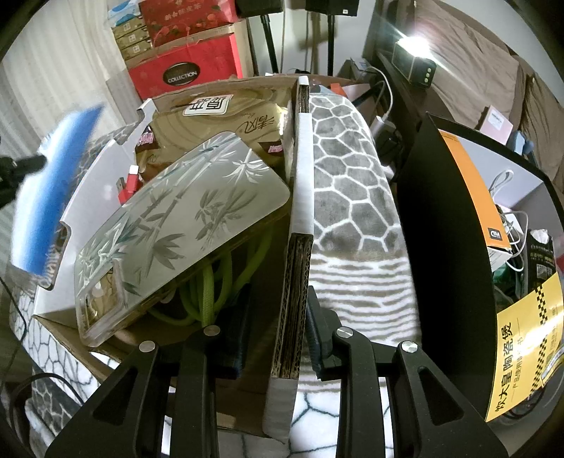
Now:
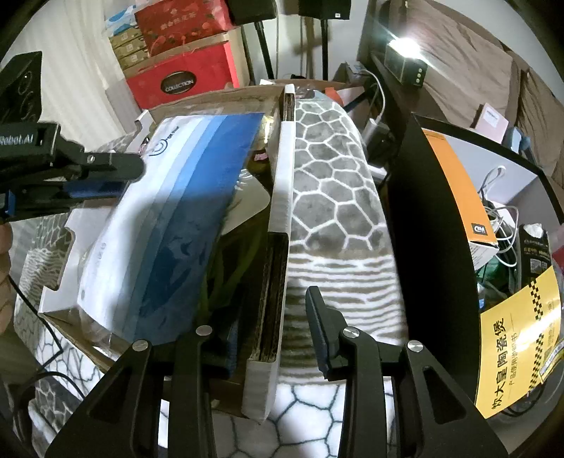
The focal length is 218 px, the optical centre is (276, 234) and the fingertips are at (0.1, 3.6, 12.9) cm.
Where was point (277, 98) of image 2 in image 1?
[290, 90]
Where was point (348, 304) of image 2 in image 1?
[363, 308]
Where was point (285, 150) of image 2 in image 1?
[304, 143]
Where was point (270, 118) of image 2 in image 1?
[284, 109]
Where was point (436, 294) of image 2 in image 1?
[450, 298]
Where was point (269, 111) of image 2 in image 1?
[282, 102]
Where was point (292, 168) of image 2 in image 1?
[313, 163]
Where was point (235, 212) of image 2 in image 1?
[249, 208]
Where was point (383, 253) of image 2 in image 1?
[398, 255]
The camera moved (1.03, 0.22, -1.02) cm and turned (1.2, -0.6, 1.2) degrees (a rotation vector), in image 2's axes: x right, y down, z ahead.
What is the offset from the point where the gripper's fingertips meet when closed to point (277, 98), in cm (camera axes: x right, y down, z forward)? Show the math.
In image 1: (290, 90)
Lens distortion: too large to triangulate
Estimated depth ~ 17.8 cm
Right of the camera ~ 0.1 cm
Down from the camera ~ -12.9 cm
From the fingertips = (right, down, depth) - fingertips = (0.1, -12.9, 17.8) - (0.1, 3.6, 12.9) = (0.0, -16.5, 4.9) cm
If I closed now, would that point be between the fingertips? no
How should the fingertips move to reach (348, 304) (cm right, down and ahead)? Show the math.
In image 1: (363, 308)
Lens distortion: too large to triangulate
Estimated depth ~ 13.5 cm
Right of the camera ~ 4.8 cm
Down from the camera ~ 4.7 cm
From the fingertips = (right, down, depth) - fingertips = (4.8, 4.7, 13.5) - (0.1, 3.6, 12.9) = (4.7, 1.1, 0.6) cm
If I closed now, would that point be between the fingertips? maybe
